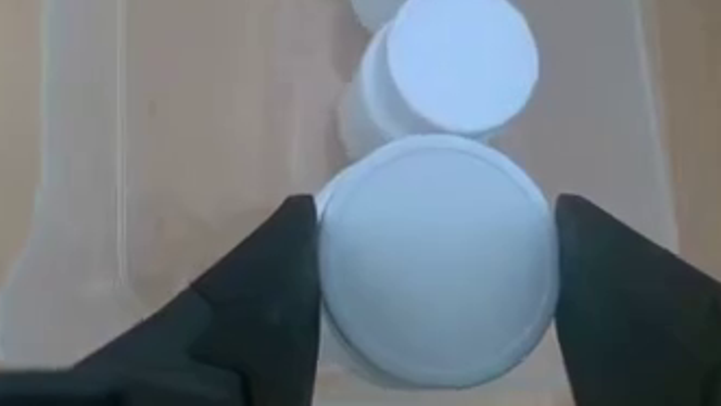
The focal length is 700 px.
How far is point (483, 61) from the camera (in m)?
0.152
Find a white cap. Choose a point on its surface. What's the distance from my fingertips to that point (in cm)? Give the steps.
Where the fingertips would meet: at (417, 244), depth: about 10.9 cm
White cap: at (435, 233), depth: about 9.1 cm
Ahead = object depth - fingertip depth = 9.1 - 10.9 = -1.8 cm
Right of the fingertips: about 0.1 cm
Down from the fingertips: about -0.4 cm
Straight-line distance = sqrt(ahead^2 + right^2 + down^2) = sqrt((-1.8)^2 + 0.1^2 + (-0.4)^2) = 1.8 cm
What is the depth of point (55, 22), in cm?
21.5
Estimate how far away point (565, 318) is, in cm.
8.3
